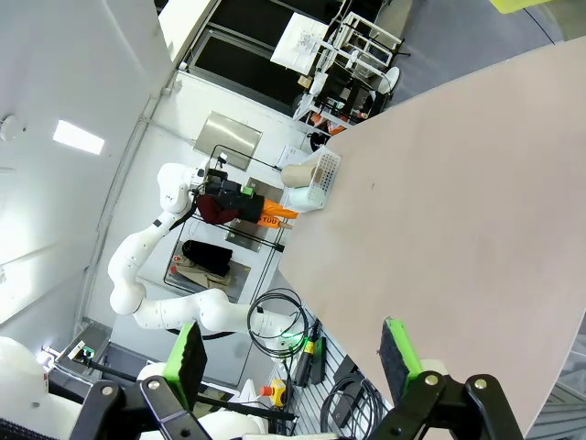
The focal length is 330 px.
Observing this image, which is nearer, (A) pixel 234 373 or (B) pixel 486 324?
(B) pixel 486 324

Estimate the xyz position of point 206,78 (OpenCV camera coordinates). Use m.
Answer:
(-1.258, -2.208, 4.328)

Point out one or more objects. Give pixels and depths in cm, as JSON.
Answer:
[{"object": "basket", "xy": [327, 169], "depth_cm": 111.3}]

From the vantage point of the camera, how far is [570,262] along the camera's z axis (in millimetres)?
260

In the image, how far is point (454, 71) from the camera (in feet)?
6.83

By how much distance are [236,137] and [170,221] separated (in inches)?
139.26

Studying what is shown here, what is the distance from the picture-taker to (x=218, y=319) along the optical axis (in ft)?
3.49

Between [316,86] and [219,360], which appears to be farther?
[219,360]

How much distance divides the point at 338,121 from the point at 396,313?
10.006 ft

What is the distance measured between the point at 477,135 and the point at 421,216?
6.93 inches

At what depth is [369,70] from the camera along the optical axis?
10.283ft

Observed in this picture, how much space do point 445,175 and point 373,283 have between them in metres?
0.25

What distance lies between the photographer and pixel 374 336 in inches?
22.18

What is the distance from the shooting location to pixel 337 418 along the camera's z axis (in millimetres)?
768

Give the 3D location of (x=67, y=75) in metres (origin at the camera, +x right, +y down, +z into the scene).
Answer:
(-1.648, -1.135, 1.823)

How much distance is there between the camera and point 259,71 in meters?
4.43

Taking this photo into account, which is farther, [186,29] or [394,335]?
[186,29]

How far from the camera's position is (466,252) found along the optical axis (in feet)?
1.40
